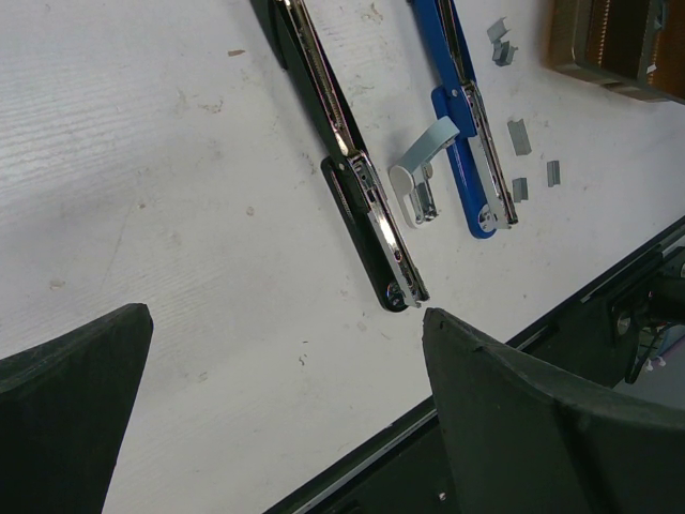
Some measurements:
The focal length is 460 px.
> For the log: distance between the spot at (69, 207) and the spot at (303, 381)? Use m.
about 0.222 meters
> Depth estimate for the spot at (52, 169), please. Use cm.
about 26.4 centimeters
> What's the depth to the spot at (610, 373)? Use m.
about 0.646 meters
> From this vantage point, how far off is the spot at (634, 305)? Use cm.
about 64.6 centimeters
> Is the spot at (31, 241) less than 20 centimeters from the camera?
nope
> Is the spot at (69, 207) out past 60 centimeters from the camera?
nope
